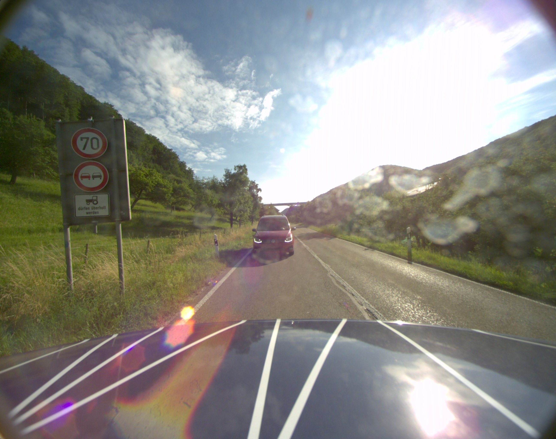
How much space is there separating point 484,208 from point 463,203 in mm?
842

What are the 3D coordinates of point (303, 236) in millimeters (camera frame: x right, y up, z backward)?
(2233, -1385, -17995)

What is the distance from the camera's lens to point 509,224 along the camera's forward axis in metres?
6.05

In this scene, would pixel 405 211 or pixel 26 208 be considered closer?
pixel 405 211

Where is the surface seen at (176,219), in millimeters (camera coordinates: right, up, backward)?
(-12755, 266, -24316)

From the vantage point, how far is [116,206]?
3708 millimetres

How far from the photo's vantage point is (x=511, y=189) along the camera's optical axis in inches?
293

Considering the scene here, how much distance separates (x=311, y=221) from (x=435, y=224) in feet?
131

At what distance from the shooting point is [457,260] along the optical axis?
48.0ft

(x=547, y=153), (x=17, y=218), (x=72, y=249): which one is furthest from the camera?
(x=17, y=218)

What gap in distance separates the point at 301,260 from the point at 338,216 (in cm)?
1642

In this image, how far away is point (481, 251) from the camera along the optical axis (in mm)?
6679

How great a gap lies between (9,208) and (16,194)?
4.64 meters

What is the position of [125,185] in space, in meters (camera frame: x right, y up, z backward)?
(-3.04, 0.70, -3.86)

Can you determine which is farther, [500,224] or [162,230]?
[162,230]

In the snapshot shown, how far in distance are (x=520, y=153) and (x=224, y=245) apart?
44.3ft

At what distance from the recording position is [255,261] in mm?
7906

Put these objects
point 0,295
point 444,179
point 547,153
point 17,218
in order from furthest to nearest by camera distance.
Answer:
point 444,179
point 17,218
point 547,153
point 0,295

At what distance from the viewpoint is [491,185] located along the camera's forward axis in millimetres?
7997

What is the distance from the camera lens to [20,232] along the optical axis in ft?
35.2

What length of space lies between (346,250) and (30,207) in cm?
2359

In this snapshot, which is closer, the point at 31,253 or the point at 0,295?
the point at 0,295

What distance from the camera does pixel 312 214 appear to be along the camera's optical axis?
44364 mm
